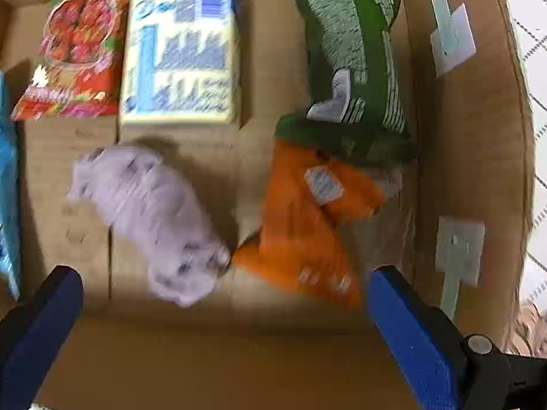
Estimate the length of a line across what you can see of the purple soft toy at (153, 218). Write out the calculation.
Real span ≈ 10.6 cm
Edges: (94, 152), (215, 287)
Span in the image = √((215 − 94)² + (287 − 152)²) = 181 px
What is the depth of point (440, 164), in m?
0.177
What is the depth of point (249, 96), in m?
0.221
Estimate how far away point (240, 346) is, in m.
0.188
